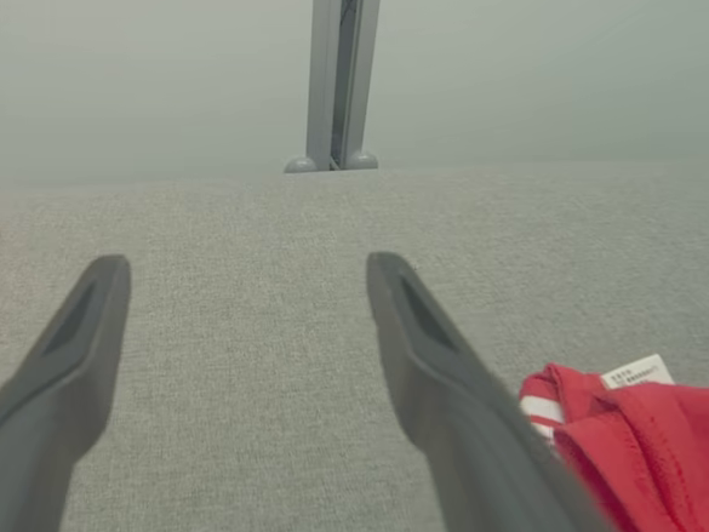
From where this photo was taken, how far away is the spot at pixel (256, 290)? The camera is 12.0 in from the spot at pixel (256, 290).
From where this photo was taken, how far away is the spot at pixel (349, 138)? The camera is 29.0 in from the spot at pixel (349, 138).
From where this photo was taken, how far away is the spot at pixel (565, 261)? The camera is 13.6 in from the spot at pixel (565, 261).
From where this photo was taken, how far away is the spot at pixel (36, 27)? The camera is 22.3 in from the spot at pixel (36, 27).
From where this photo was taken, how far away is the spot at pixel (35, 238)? The camera is 13.3 in from the spot at pixel (35, 238).
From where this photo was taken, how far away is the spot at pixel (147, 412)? The camera is 9.3 in from the spot at pixel (147, 412).
